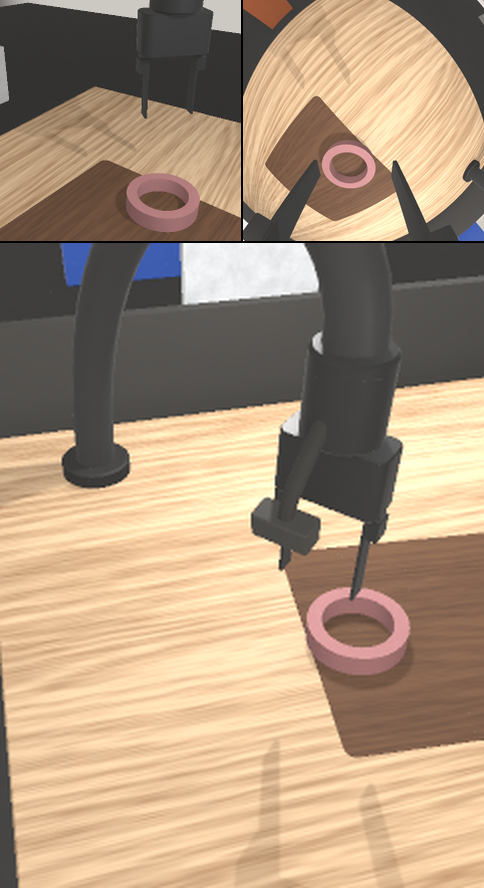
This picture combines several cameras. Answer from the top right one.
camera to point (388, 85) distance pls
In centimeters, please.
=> 20.2 centimeters or so.
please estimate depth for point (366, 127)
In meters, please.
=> Close to 0.214 meters.
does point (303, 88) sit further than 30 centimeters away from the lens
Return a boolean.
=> False
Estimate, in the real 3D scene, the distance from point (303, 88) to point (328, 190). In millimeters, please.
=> Roughly 252 millimeters in a straight line.
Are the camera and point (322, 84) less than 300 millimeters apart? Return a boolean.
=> True
